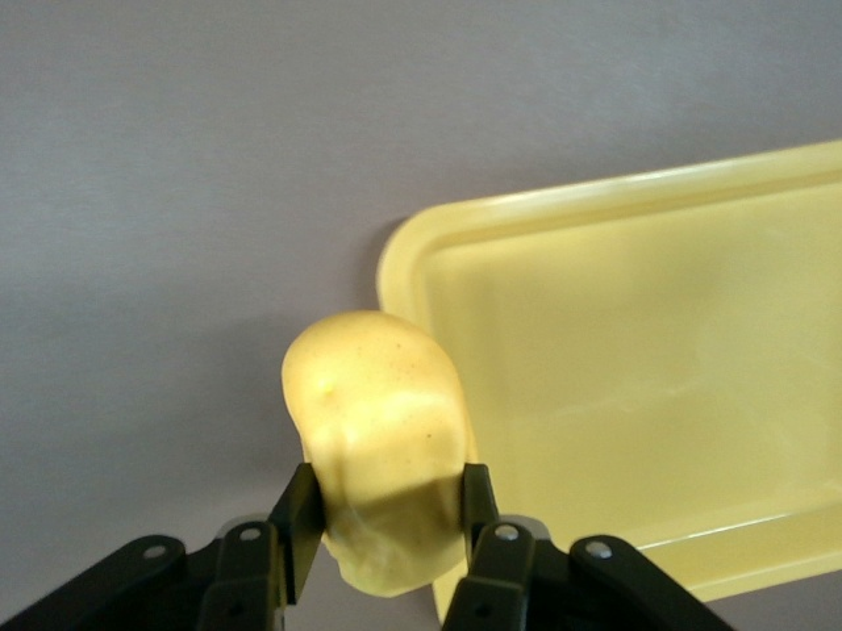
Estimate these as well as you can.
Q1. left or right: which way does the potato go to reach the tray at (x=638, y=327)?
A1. right

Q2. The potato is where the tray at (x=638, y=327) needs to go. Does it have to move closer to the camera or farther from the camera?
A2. closer

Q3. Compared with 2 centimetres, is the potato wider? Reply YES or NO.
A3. YES

